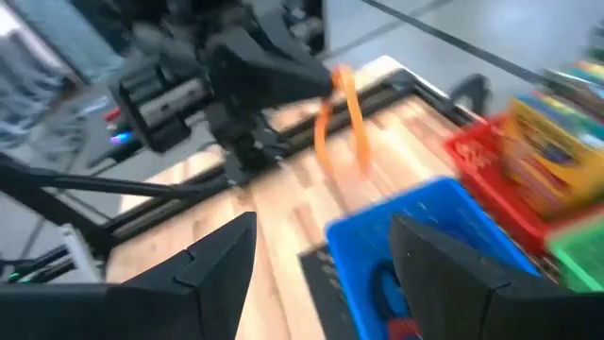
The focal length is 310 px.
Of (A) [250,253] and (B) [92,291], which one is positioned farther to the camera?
(A) [250,253]

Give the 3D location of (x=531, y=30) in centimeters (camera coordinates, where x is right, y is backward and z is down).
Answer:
(150.7, -196.1, -91.5)

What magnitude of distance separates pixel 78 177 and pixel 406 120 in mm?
613

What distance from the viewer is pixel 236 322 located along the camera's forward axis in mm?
84

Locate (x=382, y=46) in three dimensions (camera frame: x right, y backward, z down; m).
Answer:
(0.682, -2.497, -1.025)

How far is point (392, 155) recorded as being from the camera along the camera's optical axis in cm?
54.4

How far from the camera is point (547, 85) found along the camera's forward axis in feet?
0.71

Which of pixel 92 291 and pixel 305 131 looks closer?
pixel 92 291

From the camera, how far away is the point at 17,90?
3290 millimetres

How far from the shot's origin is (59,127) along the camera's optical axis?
3.51 meters

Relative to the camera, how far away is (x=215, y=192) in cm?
64.3

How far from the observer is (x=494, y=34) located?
6.788 ft

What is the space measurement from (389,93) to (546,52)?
5.845 ft

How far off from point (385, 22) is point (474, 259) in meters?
3.12

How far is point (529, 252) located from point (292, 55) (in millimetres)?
221

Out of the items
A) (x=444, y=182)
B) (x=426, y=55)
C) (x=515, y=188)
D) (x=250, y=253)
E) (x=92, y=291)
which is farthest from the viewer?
(x=426, y=55)

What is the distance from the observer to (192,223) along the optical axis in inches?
24.15
